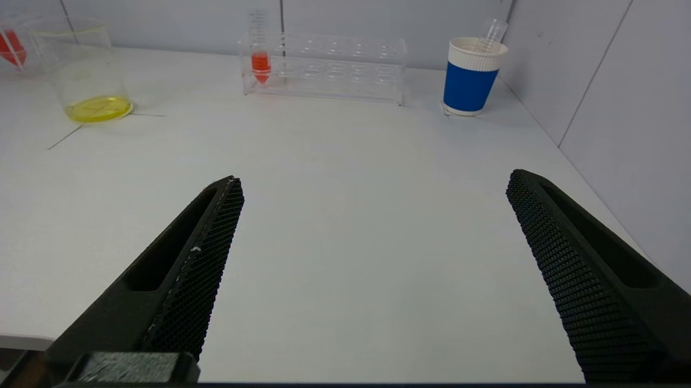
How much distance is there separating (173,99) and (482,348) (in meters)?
0.488

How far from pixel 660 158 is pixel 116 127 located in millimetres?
565

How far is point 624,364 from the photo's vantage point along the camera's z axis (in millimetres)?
68

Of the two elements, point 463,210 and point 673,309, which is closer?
point 673,309

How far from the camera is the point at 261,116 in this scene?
468 millimetres

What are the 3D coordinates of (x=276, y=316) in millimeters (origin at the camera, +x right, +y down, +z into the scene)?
(-48, 80, 237)

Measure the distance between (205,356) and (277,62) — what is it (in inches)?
17.02

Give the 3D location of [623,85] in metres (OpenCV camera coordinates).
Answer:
(0.272, -0.112, 0.344)

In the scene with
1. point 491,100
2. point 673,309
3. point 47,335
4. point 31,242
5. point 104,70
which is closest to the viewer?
point 673,309

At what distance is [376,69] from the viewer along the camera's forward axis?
20.74 inches

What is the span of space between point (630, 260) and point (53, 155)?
1.577ft

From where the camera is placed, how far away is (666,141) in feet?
0.957

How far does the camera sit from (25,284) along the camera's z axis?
0.806ft

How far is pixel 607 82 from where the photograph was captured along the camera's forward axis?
14.42 inches

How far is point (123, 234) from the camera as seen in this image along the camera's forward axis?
28.9 centimetres

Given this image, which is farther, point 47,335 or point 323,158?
point 323,158

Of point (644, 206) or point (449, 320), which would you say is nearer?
point (449, 320)

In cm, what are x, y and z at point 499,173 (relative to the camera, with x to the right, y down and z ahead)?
(16.8, -2.8, 38.9)

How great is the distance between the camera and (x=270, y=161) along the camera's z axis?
384mm

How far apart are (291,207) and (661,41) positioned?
1.175 feet

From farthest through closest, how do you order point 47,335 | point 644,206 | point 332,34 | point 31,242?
point 332,34
point 644,206
point 31,242
point 47,335

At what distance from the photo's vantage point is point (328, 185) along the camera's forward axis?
356 millimetres

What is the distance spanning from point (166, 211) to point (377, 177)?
0.205m
